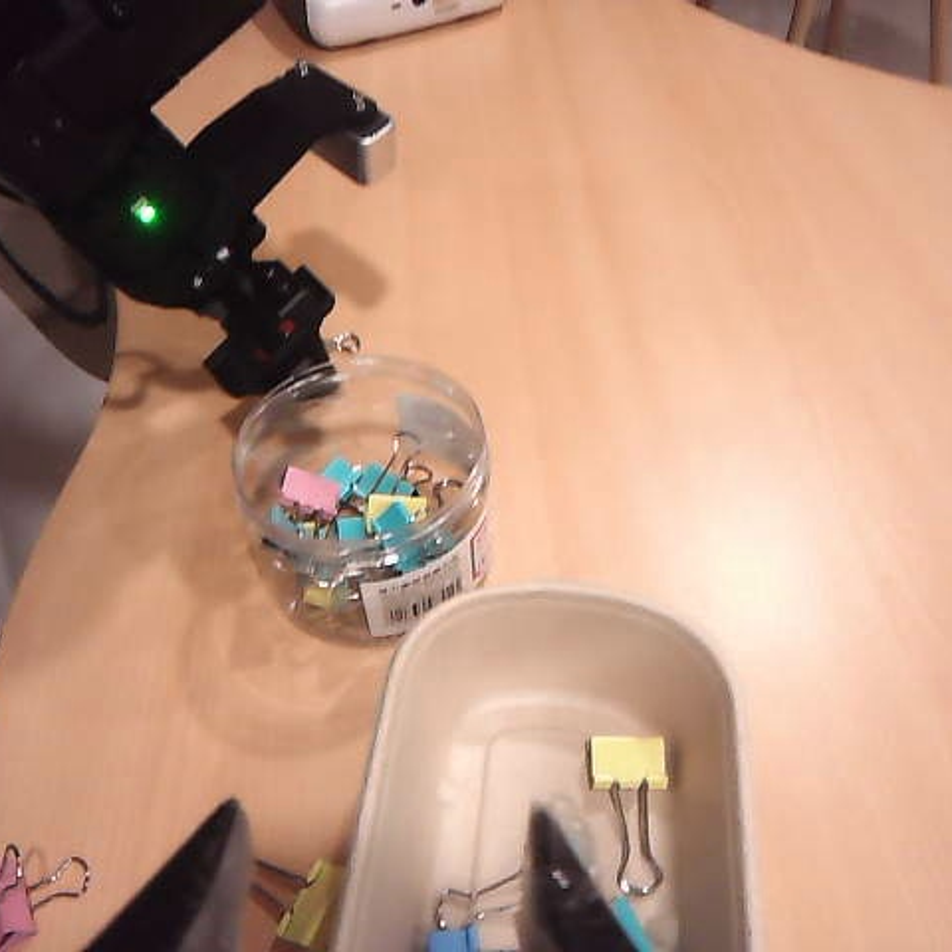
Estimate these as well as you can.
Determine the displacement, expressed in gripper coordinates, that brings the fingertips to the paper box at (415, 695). left 10 millimetres, down 134 millimetres, forward 151 millimetres
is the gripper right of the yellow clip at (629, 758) no
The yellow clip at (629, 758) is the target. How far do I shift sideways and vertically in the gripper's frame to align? right 62 millimetres, down 162 millimetres
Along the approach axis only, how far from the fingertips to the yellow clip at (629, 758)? 151 millimetres
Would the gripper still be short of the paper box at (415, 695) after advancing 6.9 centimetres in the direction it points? yes
